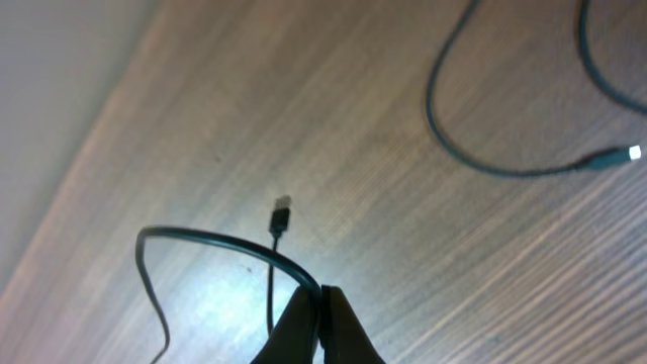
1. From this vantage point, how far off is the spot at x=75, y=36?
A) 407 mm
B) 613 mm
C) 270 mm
A
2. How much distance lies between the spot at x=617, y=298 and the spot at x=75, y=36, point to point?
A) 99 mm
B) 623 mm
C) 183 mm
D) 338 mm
B
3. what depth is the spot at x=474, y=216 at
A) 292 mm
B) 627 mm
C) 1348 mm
A
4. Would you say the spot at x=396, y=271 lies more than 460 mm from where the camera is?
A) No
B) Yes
A
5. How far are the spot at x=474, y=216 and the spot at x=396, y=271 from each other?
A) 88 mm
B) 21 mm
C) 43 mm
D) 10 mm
A
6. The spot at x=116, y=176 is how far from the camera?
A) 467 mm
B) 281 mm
A
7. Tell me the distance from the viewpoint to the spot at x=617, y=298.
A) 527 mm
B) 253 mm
B
